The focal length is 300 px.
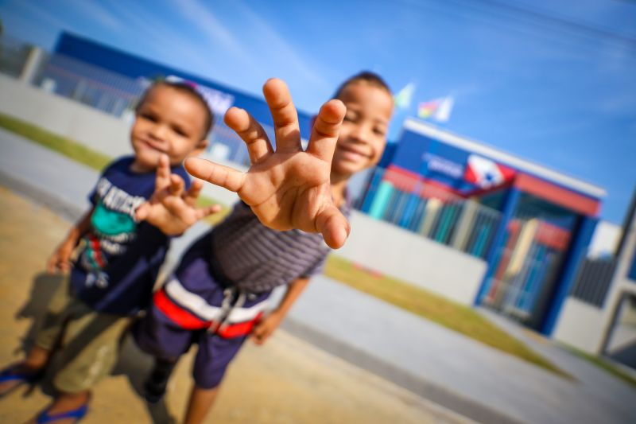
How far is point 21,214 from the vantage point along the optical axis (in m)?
2.68

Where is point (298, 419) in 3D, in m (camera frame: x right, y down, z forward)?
(-0.09, 1.00, 1.45)

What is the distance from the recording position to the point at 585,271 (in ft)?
35.7

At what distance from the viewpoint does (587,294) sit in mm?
10445

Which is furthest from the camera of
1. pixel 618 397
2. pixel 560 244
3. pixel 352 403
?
pixel 560 244

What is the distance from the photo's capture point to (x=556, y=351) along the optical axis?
20.2 feet

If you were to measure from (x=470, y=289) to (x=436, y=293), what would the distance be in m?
0.89

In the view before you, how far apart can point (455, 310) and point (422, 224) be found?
10.1ft

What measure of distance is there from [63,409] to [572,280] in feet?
38.4

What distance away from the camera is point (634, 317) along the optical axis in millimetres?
10445

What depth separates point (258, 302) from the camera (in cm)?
113

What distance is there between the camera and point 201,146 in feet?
3.99

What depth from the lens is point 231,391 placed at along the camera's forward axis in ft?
4.87

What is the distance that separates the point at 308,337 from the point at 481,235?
735cm

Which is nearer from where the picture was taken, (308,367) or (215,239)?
(215,239)

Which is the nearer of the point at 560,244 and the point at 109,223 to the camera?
the point at 109,223

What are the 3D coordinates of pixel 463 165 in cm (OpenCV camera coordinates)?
(565, -182, 1166)

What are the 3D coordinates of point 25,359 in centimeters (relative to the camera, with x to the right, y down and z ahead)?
(-118, 60, 122)

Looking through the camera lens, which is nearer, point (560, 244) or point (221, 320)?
point (221, 320)

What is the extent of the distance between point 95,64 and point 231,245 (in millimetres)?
12005

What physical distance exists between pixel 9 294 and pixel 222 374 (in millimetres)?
1318

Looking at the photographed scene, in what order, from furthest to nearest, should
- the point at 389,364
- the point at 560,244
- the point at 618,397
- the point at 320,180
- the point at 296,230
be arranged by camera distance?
1. the point at 560,244
2. the point at 618,397
3. the point at 389,364
4. the point at 296,230
5. the point at 320,180

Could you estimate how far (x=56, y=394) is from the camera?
1148 millimetres
